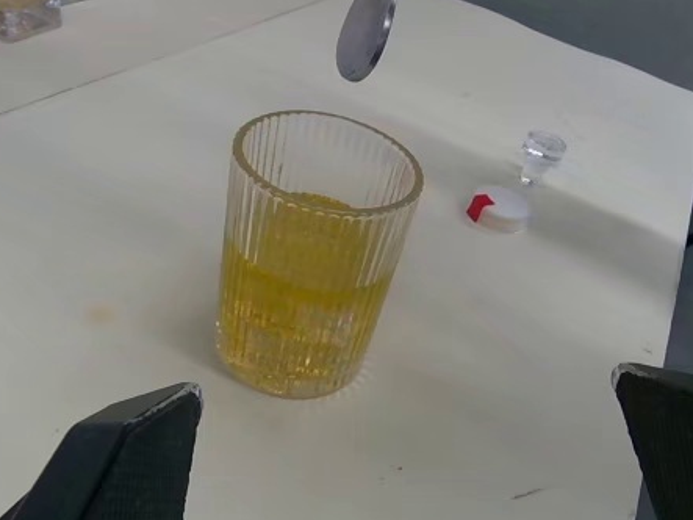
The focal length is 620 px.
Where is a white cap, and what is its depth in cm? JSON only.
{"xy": [499, 209], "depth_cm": 38.0}
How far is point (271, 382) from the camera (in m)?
0.25
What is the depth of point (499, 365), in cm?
29.7
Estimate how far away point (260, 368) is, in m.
0.25
